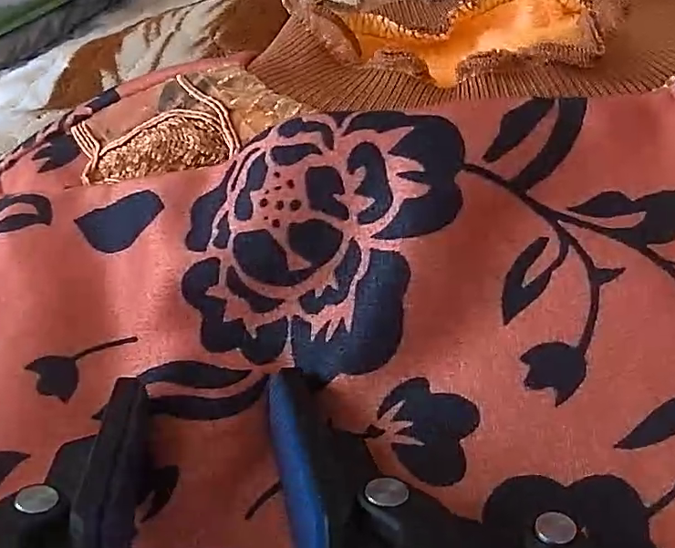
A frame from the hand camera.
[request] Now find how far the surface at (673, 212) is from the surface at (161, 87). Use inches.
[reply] 6.3
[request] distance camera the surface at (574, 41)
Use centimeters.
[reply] 14.2
